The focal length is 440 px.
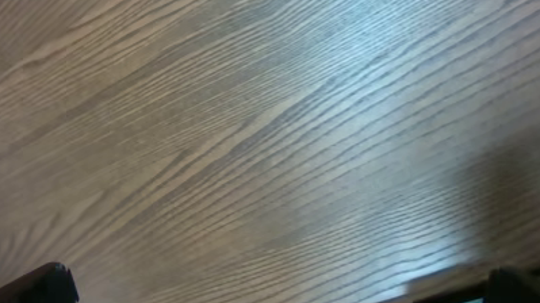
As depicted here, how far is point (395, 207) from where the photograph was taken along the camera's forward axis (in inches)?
14.45

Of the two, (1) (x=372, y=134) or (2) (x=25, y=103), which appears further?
(2) (x=25, y=103)

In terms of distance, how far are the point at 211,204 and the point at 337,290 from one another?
0.459 ft

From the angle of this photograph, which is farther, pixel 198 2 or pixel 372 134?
pixel 198 2

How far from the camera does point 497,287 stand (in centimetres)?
9.2

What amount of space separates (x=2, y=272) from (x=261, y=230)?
0.348m

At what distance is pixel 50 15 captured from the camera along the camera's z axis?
1.464 feet

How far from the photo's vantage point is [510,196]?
0.335 m

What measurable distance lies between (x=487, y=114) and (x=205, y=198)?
0.258m

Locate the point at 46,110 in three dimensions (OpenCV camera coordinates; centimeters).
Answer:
(-23.9, -4.4, 47.1)

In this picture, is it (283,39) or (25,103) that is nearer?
(283,39)

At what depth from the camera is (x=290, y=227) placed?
403 mm

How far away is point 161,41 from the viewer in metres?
0.409

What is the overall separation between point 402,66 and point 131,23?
0.836 ft

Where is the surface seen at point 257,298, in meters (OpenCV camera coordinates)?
(-0.011, 0.140, 0.429)

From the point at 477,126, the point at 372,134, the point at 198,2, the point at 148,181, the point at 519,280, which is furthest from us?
the point at 148,181

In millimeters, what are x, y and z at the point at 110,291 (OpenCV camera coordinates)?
(-174, 152, 489)

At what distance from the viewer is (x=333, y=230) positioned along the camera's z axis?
390 millimetres

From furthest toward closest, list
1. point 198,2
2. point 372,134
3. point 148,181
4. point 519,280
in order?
point 148,181
point 198,2
point 372,134
point 519,280

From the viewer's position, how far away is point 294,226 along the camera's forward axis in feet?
1.317

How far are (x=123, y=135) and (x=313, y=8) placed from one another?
0.227 metres

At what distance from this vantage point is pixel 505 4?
310 mm

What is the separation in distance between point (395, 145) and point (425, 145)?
0.91 inches
